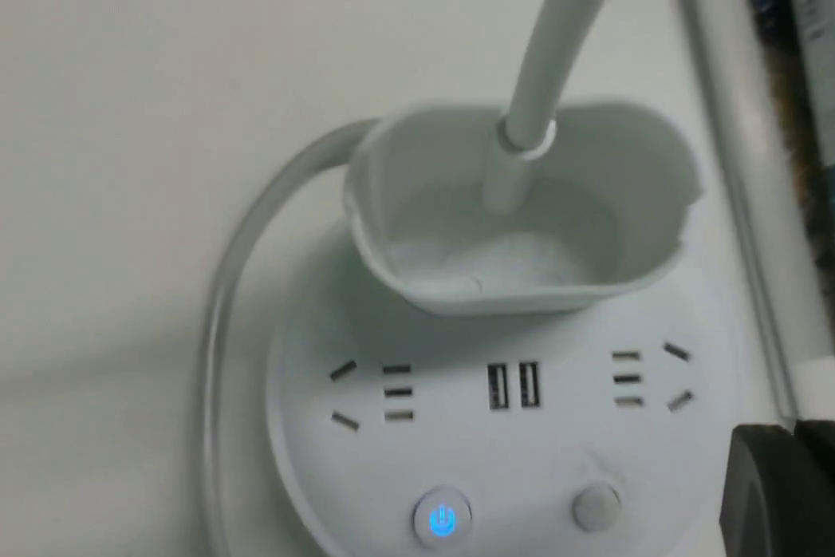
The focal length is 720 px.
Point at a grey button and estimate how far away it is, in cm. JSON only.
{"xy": [595, 503], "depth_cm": 19.9}
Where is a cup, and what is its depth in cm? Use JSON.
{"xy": [519, 216], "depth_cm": 19.7}
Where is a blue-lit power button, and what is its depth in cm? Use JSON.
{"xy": [443, 519], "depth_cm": 19.5}
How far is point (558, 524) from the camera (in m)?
0.199
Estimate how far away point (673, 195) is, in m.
0.161
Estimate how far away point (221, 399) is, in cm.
22.2
